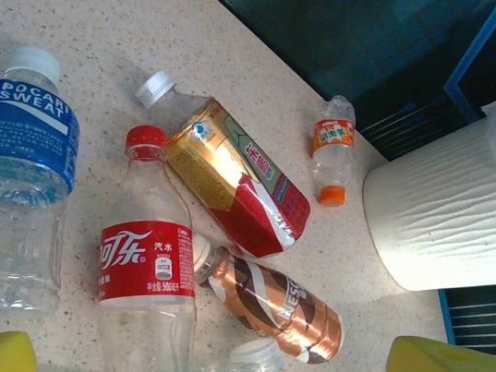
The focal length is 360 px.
<question>If a sheet were pulled sideways across the picture so it covered the blue-labelled bottle located at x=11, y=138 before the red-labelled cola bottle located at x=144, y=263, which side would it come from, left or right?</question>
<answer>left</answer>
<question>A person stands in front of the camera, facing it. Which of their hands, right or left, is farther from the blue-labelled bottle located at x=11, y=138?</question>
<answer>left</answer>
<question>Suppose the picture is rotated 270 degrees clockwise. Is the red-labelled cola bottle located at x=144, y=263 then in the top or bottom half?</question>
<answer>bottom</answer>
<question>Going from the bottom of the image toward the top, which do you get to later: the blue-labelled bottle located at x=11, y=138 or the red-labelled cola bottle located at x=144, y=263?</question>
<answer>the blue-labelled bottle</answer>
